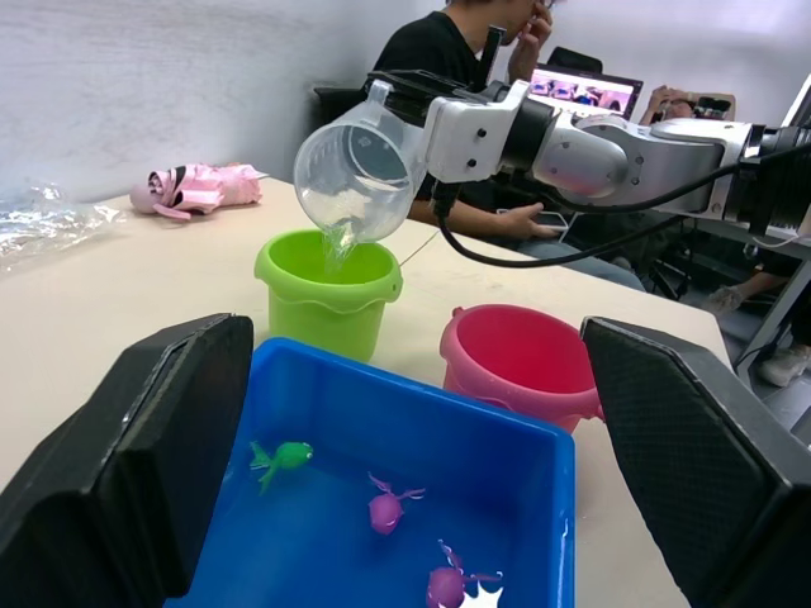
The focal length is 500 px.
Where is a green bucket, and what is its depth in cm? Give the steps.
Position in the image: (331, 310)
Edges: (255, 269), (383, 306)
Span in the image = sqrt((383 - 255)^2 + (306 - 269)^2) = 133 px
Real span ≈ 9.7 cm
Depth = focal length * real span / span in the image = 500 * 9.7 / 133 = 36.5 cm
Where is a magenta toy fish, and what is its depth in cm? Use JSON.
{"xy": [384, 509], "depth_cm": 26.9}
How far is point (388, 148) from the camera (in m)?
0.323
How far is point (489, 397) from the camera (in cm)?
28.9
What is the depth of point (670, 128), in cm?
30.5
